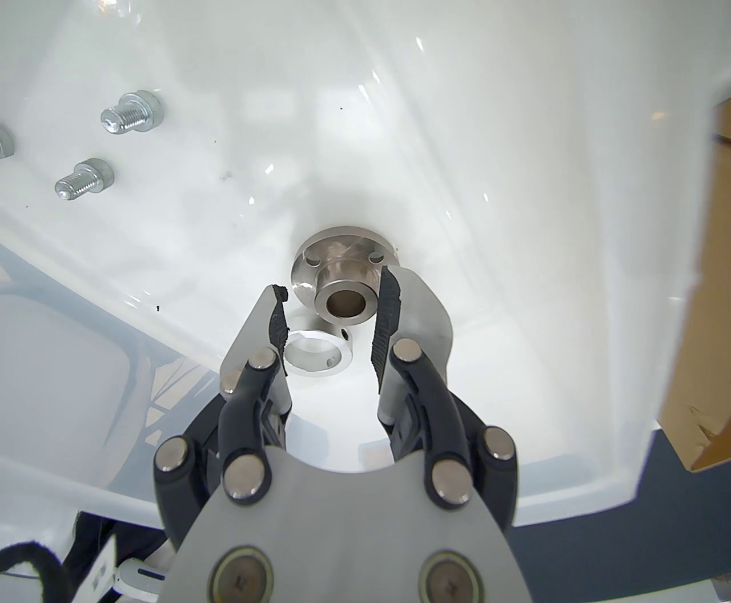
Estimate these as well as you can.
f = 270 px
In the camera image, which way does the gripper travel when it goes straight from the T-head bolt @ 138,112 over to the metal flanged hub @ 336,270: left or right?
right

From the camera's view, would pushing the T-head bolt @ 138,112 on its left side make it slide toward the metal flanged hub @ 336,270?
yes

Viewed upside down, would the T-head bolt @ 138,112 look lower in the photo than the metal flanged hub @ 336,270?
yes

